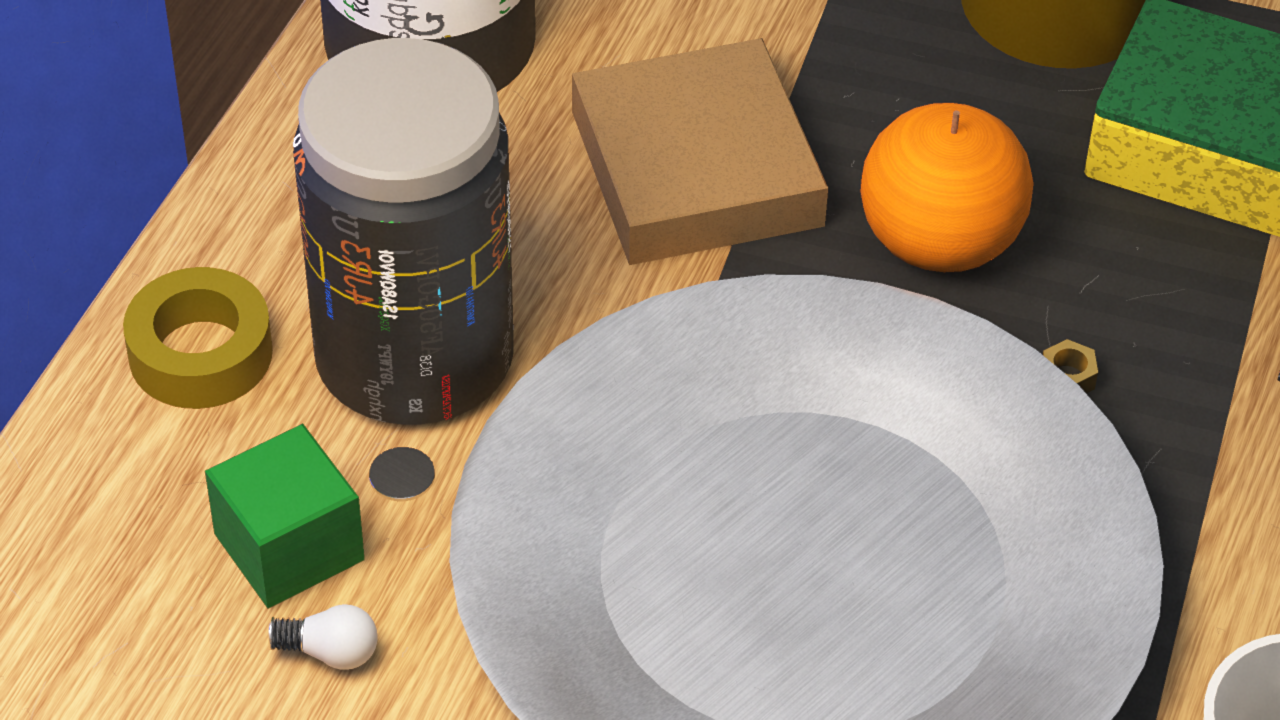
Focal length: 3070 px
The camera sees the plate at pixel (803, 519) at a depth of 1.11 metres.
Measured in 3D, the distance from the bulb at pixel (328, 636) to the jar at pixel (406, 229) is 0.14 metres.
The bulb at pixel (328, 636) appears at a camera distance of 1.06 metres.
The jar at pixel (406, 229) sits 1.06 metres from the camera.
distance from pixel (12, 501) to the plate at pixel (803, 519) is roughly 0.29 metres
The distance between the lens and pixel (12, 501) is 1.12 metres.
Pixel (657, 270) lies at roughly 1.20 metres from the camera.
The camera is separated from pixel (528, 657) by 1.06 metres.
